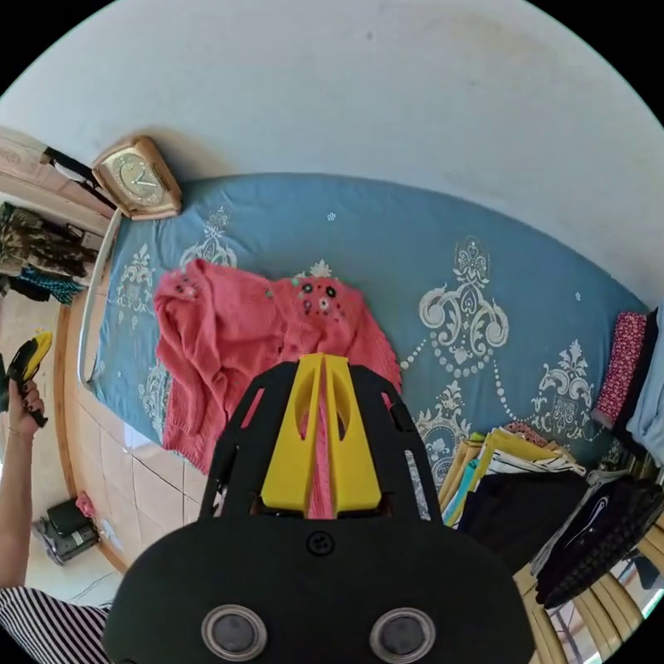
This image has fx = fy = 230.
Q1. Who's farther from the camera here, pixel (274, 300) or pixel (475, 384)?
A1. pixel (274, 300)

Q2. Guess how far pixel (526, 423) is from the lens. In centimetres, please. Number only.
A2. 46.6

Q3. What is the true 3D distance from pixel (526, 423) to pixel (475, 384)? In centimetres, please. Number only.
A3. 20.8

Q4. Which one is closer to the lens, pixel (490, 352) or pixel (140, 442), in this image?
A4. pixel (490, 352)

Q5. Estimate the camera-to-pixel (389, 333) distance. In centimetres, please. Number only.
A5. 56.2

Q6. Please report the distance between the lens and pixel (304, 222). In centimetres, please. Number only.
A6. 63.2

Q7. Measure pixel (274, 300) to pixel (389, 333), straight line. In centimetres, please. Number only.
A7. 31.1

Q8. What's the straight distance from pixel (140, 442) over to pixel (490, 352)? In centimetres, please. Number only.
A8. 230.0

